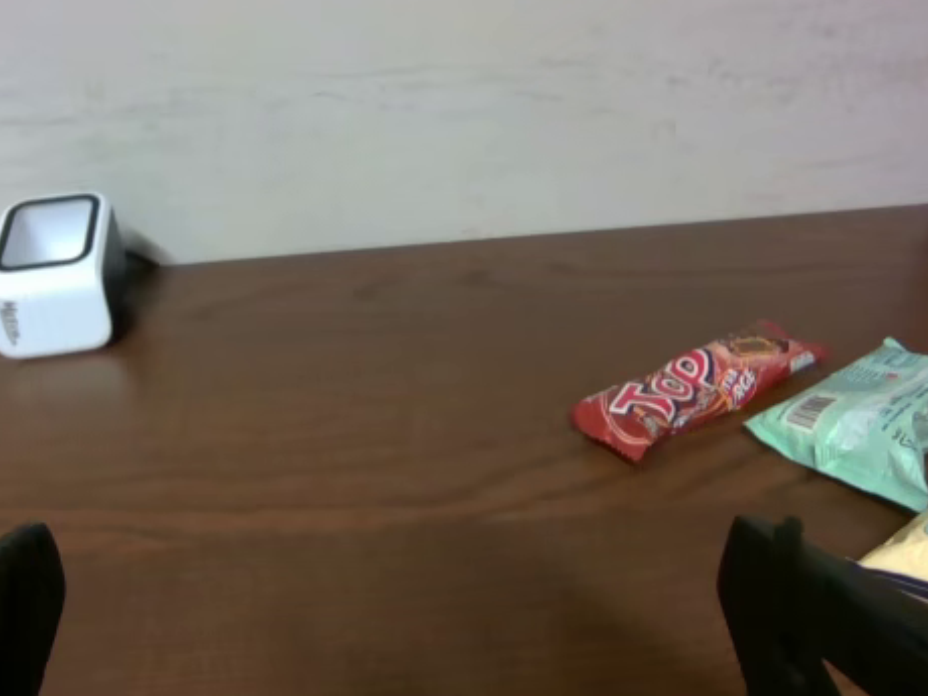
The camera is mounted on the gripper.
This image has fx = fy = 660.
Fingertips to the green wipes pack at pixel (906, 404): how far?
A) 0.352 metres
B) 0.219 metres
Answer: A
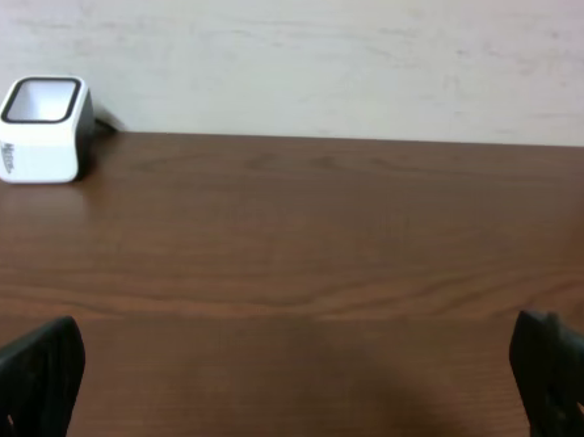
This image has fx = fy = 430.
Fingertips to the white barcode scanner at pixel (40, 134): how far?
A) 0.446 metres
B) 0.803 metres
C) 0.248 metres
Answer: A
